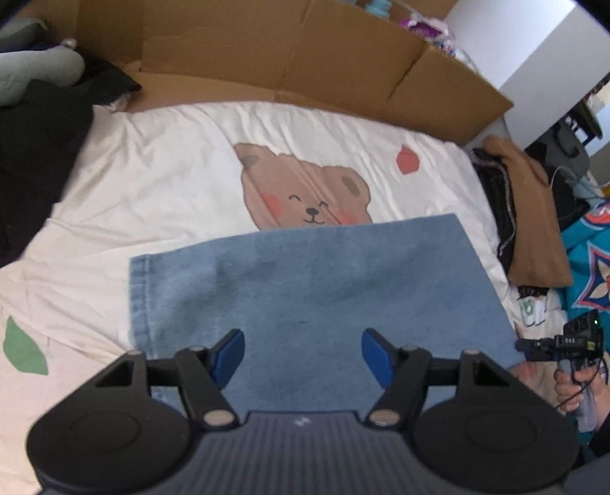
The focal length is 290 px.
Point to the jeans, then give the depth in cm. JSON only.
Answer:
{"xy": [305, 282], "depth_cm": 28.3}

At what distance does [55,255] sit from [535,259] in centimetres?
76.7

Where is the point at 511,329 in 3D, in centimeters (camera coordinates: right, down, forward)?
(34.0, 9.3, 35.4)

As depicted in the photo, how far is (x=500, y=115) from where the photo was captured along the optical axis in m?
0.430

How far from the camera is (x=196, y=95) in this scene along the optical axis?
43.3cm

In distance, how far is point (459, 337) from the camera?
33.7 cm

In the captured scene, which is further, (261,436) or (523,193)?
(523,193)

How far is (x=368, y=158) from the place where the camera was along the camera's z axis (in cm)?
45.1

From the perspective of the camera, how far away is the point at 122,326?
25.4 cm

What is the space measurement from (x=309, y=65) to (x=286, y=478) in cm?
57.7

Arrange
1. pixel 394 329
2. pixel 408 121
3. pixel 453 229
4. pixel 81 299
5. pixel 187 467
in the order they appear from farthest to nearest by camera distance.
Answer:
pixel 408 121, pixel 453 229, pixel 394 329, pixel 81 299, pixel 187 467

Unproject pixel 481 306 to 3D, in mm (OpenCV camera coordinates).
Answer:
(277, 54, 366)

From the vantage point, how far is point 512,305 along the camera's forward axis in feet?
1.386

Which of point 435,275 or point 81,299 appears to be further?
point 435,275

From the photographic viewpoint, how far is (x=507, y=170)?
0.429 m

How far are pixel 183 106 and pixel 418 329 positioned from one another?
0.475 m

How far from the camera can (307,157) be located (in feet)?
1.346

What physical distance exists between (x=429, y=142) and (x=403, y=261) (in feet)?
1.101

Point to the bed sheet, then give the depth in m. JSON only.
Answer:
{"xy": [153, 183], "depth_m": 0.318}

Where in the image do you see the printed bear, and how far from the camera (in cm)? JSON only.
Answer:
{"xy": [305, 190], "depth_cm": 38.2}
